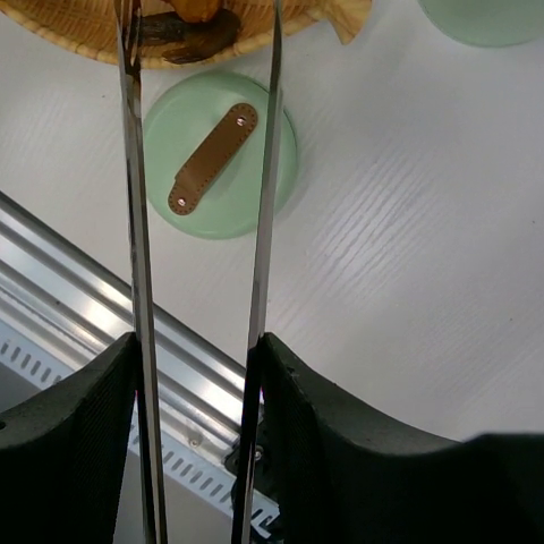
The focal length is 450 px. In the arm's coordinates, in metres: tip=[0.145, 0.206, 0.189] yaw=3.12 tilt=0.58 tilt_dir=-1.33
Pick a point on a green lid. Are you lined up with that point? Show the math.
Green lid: pixel (220, 153)
Going straight down, the gripper lands at: (239, 234)
Offset right in the image ≈ -0.012 m
Offset up in the image ≈ 0.054 m
Image right, in the arm's axes = (cos(yaw), sin(yaw)) = (cos(3.12), sin(3.12)) = (-1.000, 0.022)
Image up, in the arm's axes = (-sin(yaw), cos(yaw)) = (-0.022, -1.000)
Move = offset right * image right + offset up * image up = -0.012 * (-1.000, 0.022) + 0.054 * (-0.022, -1.000) = (0.011, -0.054) m
Target = tip + move = (0.145, 0.206) + (0.011, -0.054) = (0.156, 0.152) m
Length of the move = sqrt(0.011^2 + (-0.054)^2) = 0.055 m
Lined up (within 0.02 m)? 0.055 >= 0.02, so no
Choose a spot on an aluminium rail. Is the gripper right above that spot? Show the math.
Aluminium rail: pixel (16, 228)
Going straight down, the gripper lands at: (239, 234)
Offset right in the image ≈ -0.179 m
Offset up in the image ≈ -0.008 m
Image right, in the arm's axes = (cos(yaw), sin(yaw)) = (cos(3.12), sin(3.12)) = (-1.000, 0.022)
Image up, in the arm's axes = (-sin(yaw), cos(yaw)) = (-0.022, -1.000)
Move = offset right * image right + offset up * image up = -0.179 * (-1.000, 0.022) + (-0.008) * (-0.022, -1.000) = (0.179, 0.004) m
Target = tip + move = (0.145, 0.206) + (0.179, 0.004) = (0.324, 0.210) m
Length of the move = sqrt(0.179^2 + 0.004^2) = 0.179 m
Lined up (within 0.02 m)? 0.179 >= 0.02, so no
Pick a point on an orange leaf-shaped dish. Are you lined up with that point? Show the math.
Orange leaf-shaped dish: pixel (67, 20)
Going straight down, the gripper lands at: (239, 234)
Offset right in the image ≈ -0.112 m
Offset up in the image ≈ 0.131 m
Image right, in the arm's axes = (cos(yaw), sin(yaw)) = (cos(3.12), sin(3.12)) = (-1.000, 0.022)
Image up, in the arm's axes = (-sin(yaw), cos(yaw)) = (-0.022, -1.000)
Move = offset right * image right + offset up * image up = -0.112 * (-1.000, 0.022) + 0.131 * (-0.022, -1.000) = (0.109, -0.133) m
Target = tip + move = (0.145, 0.206) + (0.109, -0.133) = (0.254, 0.073) m
Length of the move = sqrt(0.109^2 + (-0.133)^2) = 0.172 m
Lined up (within 0.02 m)? 0.172 >= 0.02, so no
